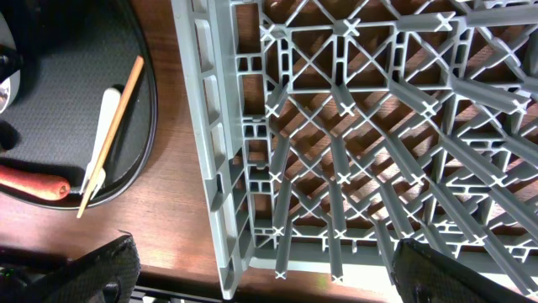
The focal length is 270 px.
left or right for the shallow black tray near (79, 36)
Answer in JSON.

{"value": "left"}

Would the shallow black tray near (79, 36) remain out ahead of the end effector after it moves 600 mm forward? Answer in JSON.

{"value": false}

